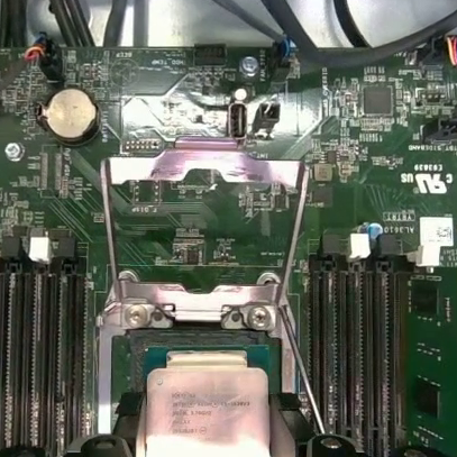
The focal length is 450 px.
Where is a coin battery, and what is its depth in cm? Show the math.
Position in the image: (70, 112)
Opposite edges: (53, 93), (88, 141)
Size in the image = √((88 - 53)² + (141 - 93)²) = 59 px
Real size ≈ 2.3 cm
Depth = focal length · real size / size in the image = 450 · 2.3 / 59 = 17.5 cm
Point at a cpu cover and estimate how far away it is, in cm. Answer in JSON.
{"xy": [164, 166], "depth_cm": 13.1}
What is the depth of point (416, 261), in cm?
15.8
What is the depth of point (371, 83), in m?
0.179
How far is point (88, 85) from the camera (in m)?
0.181
